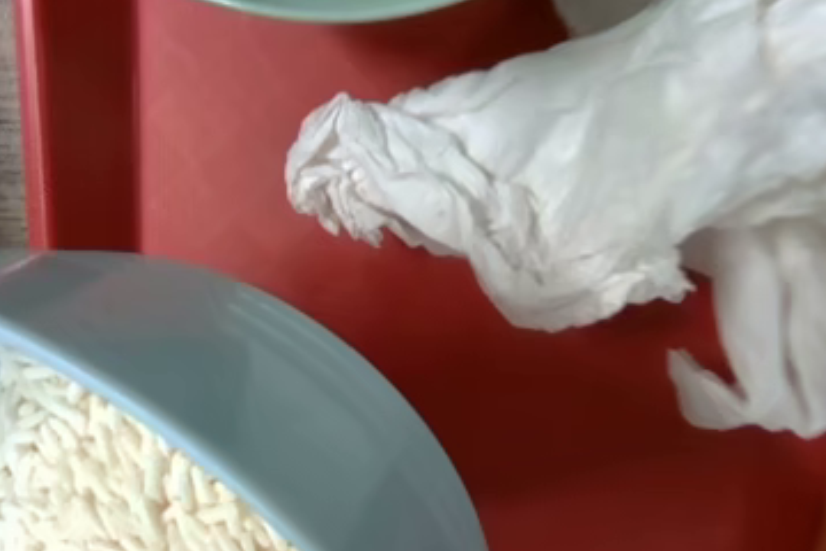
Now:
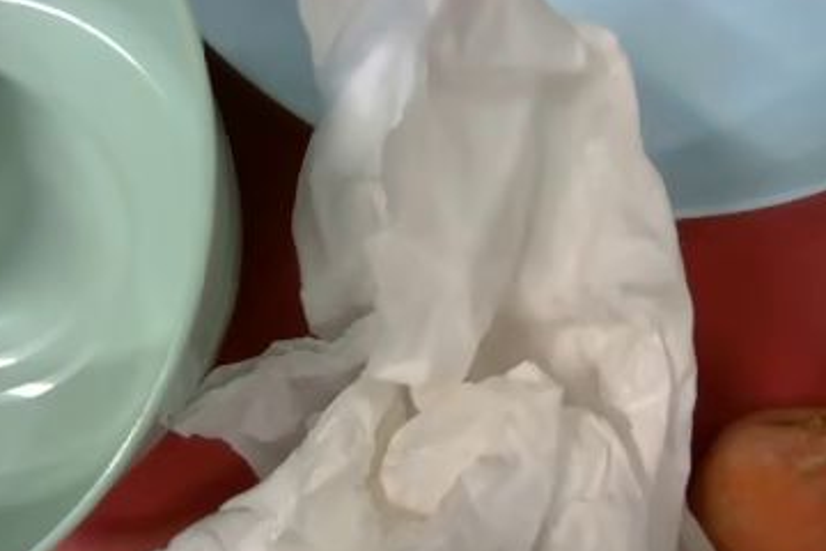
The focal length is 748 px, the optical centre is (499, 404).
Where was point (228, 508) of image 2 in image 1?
[559, 50]
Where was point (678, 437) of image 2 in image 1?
out of view
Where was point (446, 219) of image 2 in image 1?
out of view
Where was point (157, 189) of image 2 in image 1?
out of view
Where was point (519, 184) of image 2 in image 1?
out of view
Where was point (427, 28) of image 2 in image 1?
out of view
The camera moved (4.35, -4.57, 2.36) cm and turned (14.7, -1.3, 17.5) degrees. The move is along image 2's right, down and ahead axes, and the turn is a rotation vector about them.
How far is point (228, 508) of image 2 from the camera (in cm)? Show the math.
In image 1: (559, 50)
Lens distortion: small
With the camera's turn undone = (559, 50) rotated by (-14.7, 1.3, -17.5) degrees = (498, 257)
Disparity in x = 498 - 228 = 270 px
Pixels from centre = 498 - 499 = -1 px
Depth = (focal length · move right - pixels from centre · move ahead) / disparity = (748 · 4.35 - (-1) · 2.36) / 270 = (3253.8 - (-2.36)) / 270 = 3256.16 / 270 = 12.1 cm
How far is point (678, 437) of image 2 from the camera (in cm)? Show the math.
In image 1: out of view, so can't triangulate
Depth ≈ 9.5 cm
